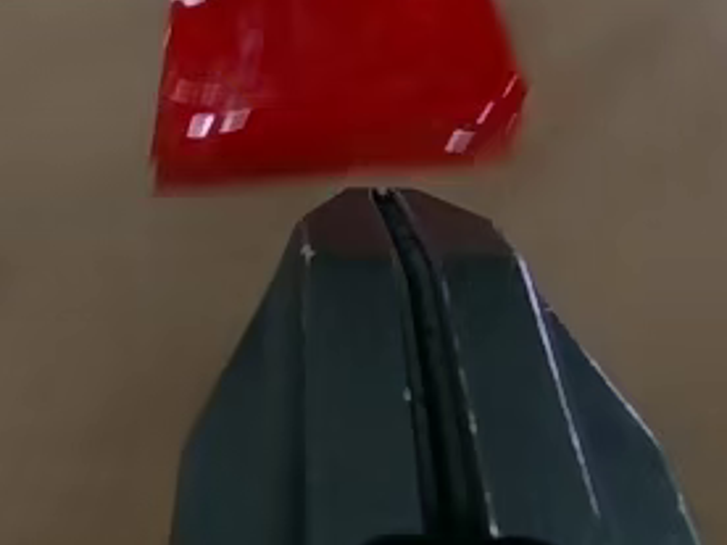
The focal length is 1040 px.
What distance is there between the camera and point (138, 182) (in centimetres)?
12.9

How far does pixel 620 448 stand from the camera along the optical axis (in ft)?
0.213

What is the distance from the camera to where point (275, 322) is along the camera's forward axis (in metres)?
0.072

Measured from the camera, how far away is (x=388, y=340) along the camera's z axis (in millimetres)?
67

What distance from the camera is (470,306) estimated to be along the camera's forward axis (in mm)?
70

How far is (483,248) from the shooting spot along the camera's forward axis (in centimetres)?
7.6

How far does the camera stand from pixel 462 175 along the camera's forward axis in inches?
5.25

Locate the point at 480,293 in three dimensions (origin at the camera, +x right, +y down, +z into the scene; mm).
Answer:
(8, 1, 72)

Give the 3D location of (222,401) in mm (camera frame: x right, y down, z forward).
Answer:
(-9, 8, 69)

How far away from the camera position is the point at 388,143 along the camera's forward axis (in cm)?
13.2

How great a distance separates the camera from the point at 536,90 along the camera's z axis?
0.142m

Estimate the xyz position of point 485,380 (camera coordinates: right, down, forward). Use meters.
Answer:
(0.007, 0.006, 0.065)
